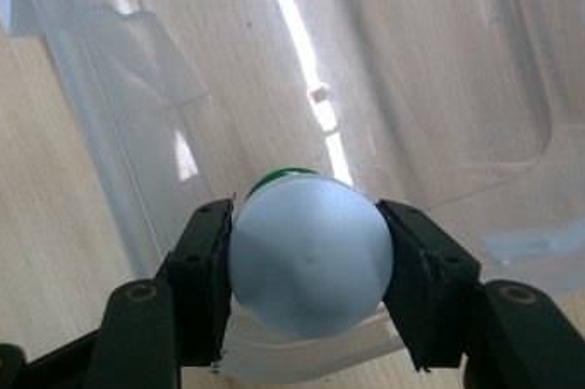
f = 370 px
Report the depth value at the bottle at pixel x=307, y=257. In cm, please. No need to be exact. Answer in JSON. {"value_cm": 8}
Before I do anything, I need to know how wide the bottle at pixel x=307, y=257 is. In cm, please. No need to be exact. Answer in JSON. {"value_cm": 4}
